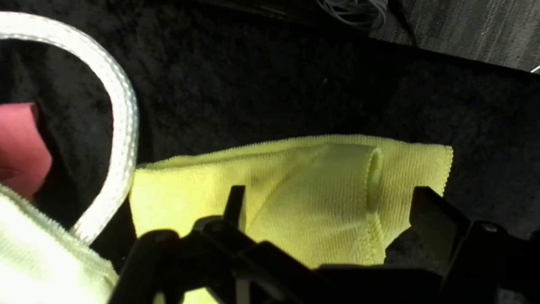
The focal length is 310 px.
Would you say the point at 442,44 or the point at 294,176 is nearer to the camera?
the point at 294,176

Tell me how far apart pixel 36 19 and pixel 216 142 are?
0.120m

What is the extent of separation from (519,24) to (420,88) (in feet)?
4.028

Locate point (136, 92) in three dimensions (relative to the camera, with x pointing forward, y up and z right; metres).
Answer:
(0.196, 0.039, -0.085)

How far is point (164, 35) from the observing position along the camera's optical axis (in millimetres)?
187

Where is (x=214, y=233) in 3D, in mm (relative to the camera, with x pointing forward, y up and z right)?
(110, -28, -20)

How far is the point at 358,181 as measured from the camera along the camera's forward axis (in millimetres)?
167

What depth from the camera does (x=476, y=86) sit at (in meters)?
0.187

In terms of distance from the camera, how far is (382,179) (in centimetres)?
17.7

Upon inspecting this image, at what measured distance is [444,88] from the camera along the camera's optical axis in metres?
0.188

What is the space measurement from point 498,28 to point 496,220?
3.846 feet

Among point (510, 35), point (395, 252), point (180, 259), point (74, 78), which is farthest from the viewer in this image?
point (510, 35)

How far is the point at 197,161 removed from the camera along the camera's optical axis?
19.2 centimetres

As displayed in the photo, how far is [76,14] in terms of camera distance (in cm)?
18.6

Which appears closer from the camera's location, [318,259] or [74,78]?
[318,259]

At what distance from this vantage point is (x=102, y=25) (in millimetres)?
187

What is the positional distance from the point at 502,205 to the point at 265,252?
190 millimetres

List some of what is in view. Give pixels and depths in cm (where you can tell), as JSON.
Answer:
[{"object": "rope", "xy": [123, 105]}, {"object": "yellow cloth", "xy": [303, 207], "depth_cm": 17.1}]
